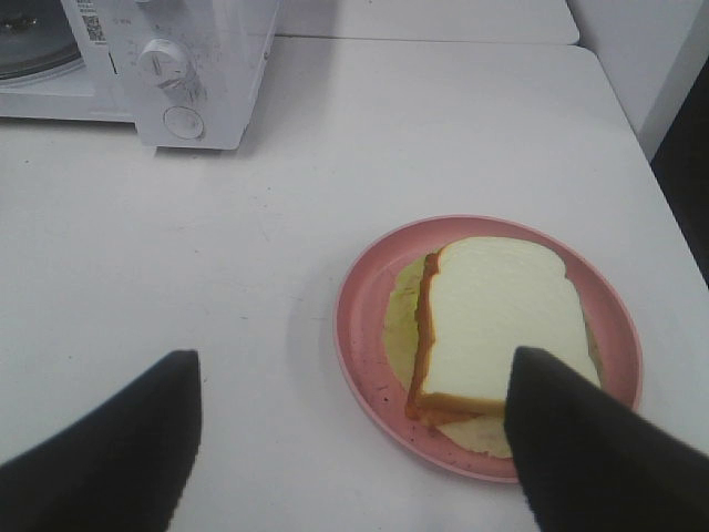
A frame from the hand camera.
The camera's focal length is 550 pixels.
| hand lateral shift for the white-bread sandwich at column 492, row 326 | Right 9.3 cm. |
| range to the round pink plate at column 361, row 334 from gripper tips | 28.8 cm. |
